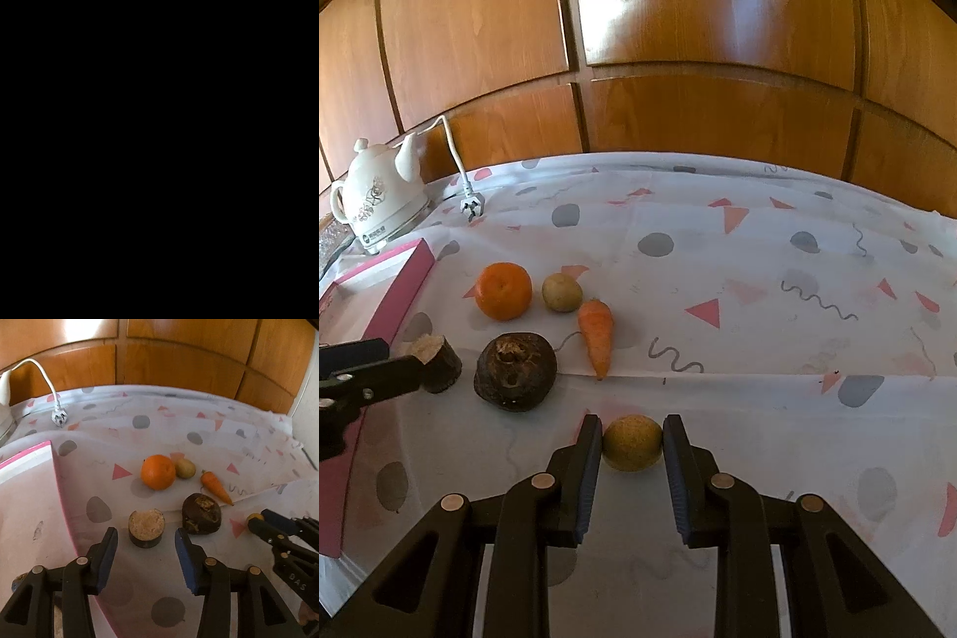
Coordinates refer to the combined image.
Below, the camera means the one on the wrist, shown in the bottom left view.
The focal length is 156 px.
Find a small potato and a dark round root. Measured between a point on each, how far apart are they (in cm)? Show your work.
Small potato: pixel (185, 468), depth ≈ 19.0 cm
Dark round root: pixel (201, 513), depth ≈ 14.5 cm
Gap across the image ≈ 5.1 cm
Depth gap = 19.0 − 14.5 = 4.5 cm
Total distance = √(gap across the image² + depth gap²) = √(5.1² + 4.5²) = 6.8 cm
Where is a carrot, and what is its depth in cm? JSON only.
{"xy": [215, 487], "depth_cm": 18.4}
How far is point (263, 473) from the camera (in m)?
0.236
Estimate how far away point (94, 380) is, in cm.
30.4
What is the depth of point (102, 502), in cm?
15.6
